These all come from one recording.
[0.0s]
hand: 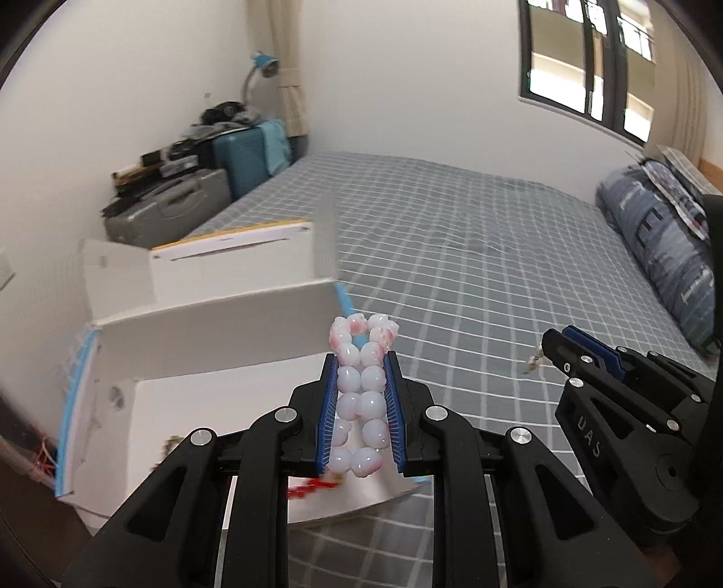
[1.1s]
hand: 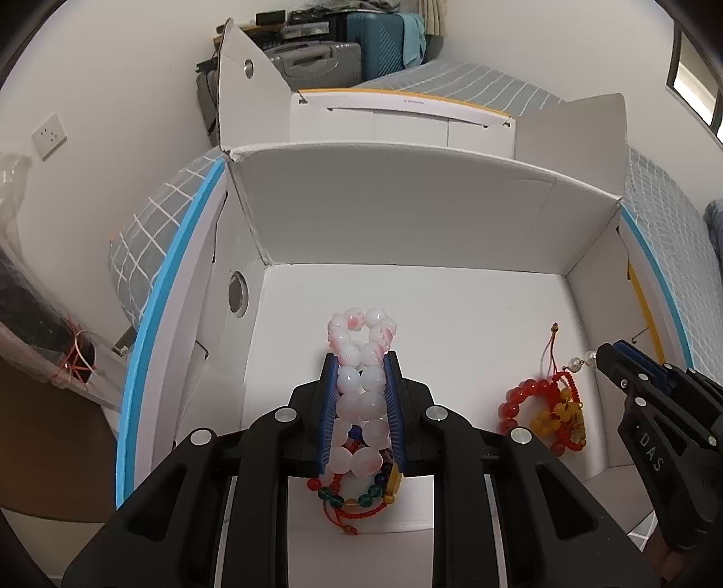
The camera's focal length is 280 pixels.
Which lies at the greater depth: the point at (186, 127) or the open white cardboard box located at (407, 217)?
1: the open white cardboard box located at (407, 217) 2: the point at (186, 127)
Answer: 2
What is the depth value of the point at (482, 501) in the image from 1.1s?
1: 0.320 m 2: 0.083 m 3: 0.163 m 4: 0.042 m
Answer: 4
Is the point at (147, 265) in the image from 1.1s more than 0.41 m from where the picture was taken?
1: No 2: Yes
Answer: 1
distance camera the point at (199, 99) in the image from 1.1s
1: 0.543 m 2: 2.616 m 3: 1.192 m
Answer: 1
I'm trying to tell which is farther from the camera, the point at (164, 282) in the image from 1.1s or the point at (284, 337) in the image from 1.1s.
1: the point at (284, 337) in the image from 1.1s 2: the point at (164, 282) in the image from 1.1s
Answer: 1
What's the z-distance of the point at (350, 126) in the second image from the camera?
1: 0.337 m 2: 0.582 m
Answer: 1
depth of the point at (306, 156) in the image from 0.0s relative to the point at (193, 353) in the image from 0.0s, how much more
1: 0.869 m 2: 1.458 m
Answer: 1
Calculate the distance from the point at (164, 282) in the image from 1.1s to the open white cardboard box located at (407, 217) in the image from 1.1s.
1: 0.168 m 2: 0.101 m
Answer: 1
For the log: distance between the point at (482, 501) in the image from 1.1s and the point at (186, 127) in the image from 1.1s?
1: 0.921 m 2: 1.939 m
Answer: 1
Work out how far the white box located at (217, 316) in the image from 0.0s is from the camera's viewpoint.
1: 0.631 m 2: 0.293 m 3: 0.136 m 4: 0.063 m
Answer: 2
